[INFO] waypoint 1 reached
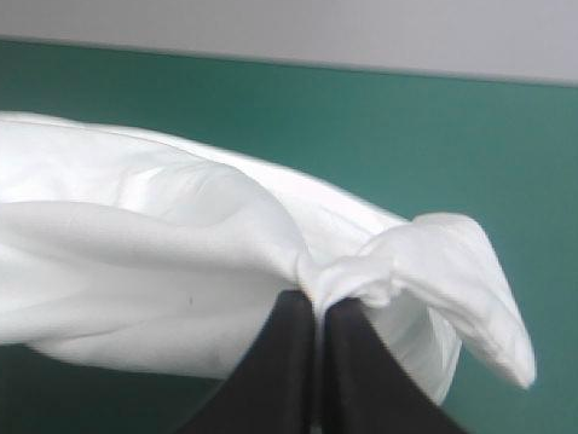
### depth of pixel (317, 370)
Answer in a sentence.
I'd say 0.111 m.

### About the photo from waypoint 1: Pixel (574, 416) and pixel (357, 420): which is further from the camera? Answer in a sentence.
Pixel (574, 416) is farther.

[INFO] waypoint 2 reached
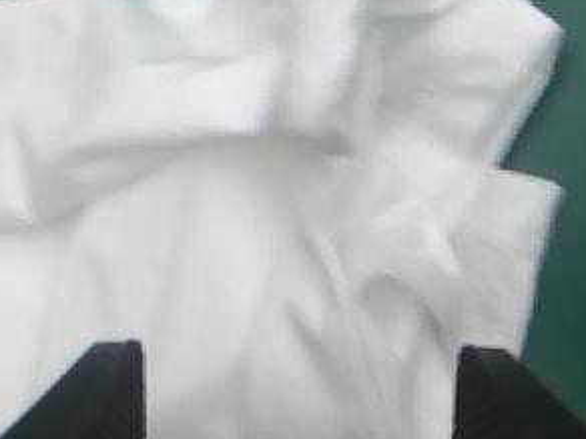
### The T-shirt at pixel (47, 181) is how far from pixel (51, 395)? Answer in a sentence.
I get 0.238 m.

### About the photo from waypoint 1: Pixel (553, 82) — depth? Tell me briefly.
0.478 m, roughly.

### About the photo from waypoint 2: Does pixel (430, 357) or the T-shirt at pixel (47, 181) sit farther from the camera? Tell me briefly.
The T-shirt at pixel (47, 181).

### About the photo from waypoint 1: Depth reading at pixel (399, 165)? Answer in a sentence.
It's roughly 0.465 m from the lens.

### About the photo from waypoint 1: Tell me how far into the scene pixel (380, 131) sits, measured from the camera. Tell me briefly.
Around 0.480 m.

